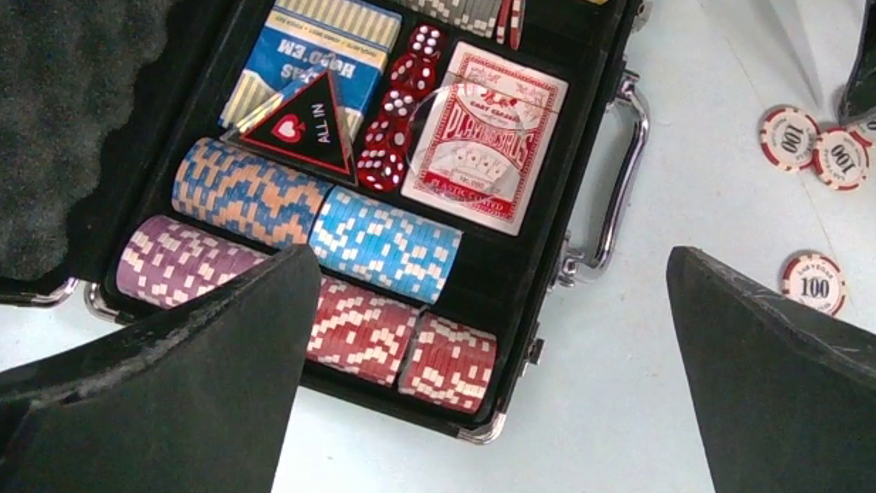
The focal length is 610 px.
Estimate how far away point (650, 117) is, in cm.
37.0
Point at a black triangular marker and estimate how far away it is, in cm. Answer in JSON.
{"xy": [298, 131], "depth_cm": 30.6}
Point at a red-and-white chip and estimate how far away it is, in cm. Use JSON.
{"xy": [449, 372], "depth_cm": 28.4}
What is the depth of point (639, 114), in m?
0.35
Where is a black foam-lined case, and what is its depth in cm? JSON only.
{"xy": [110, 192], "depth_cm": 28.3}
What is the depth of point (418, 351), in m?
0.28
